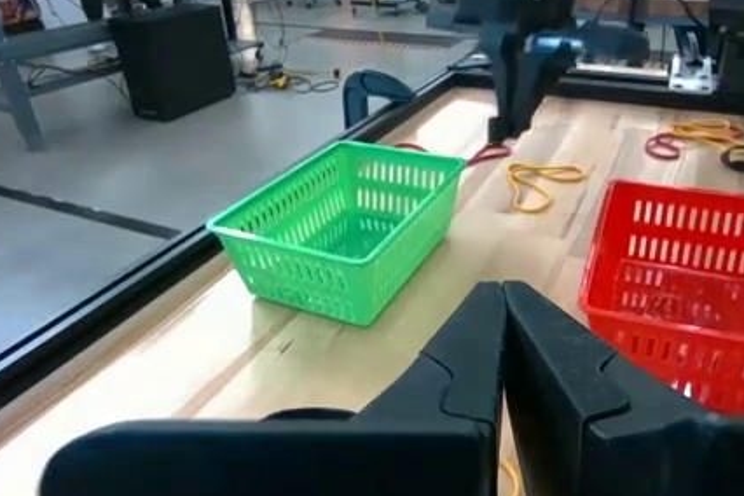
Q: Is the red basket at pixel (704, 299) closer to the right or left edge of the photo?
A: right
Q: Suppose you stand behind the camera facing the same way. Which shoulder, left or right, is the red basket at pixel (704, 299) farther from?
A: left
